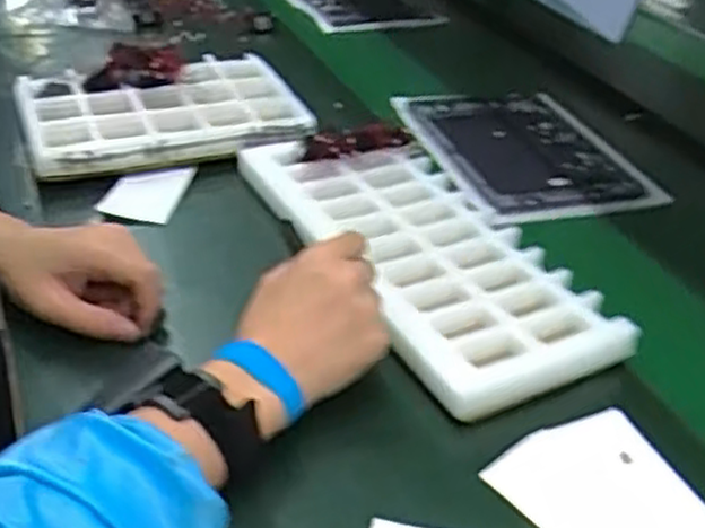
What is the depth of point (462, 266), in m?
0.670
